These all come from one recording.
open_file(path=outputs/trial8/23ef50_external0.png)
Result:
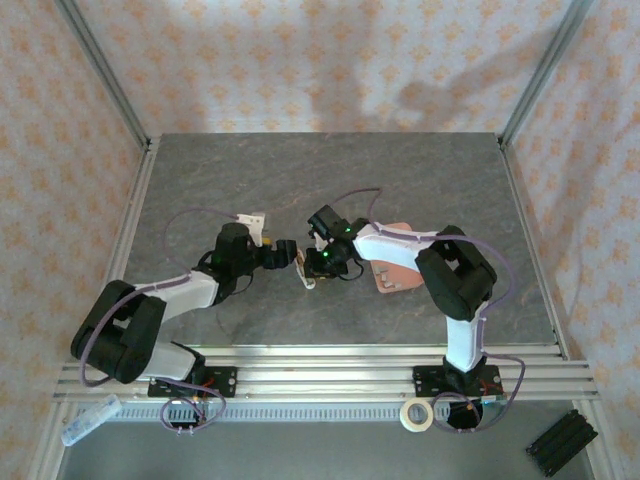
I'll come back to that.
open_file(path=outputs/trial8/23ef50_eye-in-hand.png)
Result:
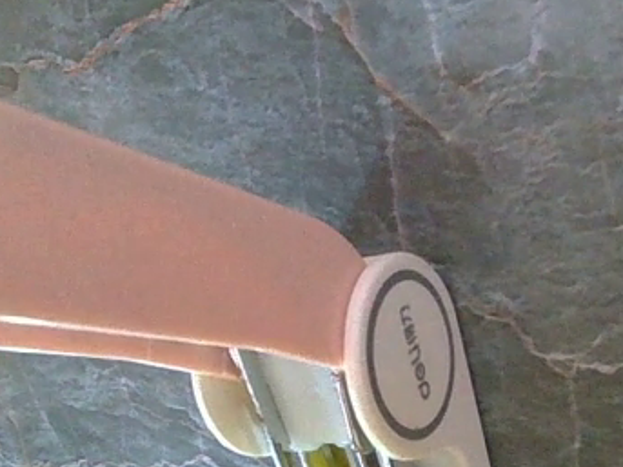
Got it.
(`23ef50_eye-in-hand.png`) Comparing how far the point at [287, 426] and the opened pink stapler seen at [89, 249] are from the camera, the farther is the point at [287, 426].
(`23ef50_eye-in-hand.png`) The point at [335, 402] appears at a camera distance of 8.9 cm.
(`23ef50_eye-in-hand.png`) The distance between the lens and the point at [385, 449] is 7.9 cm.
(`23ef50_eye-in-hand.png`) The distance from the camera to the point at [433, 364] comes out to 9.1 cm.
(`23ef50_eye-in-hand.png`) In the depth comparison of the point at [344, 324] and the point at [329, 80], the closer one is the point at [344, 324].
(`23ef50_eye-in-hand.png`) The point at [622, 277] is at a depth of 8.3 cm.
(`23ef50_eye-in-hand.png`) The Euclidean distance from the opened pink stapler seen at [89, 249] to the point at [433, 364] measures 4.9 cm.
